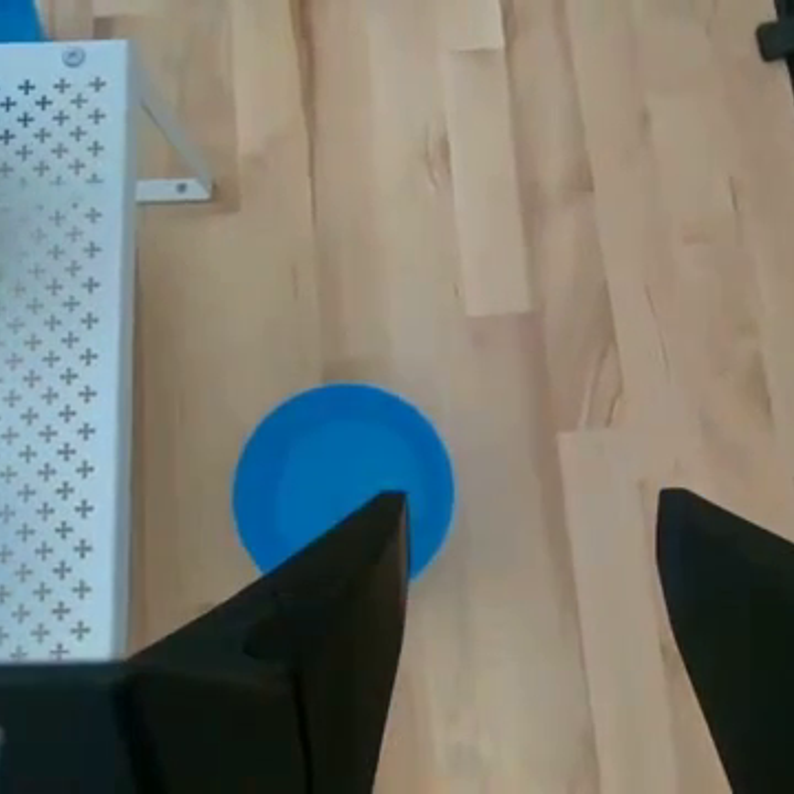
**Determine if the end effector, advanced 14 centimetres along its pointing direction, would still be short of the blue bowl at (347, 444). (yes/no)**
yes

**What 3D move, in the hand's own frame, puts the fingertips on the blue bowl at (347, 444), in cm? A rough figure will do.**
You'd move 9 centimetres left, 12 centimetres down and 30 centimetres forward.

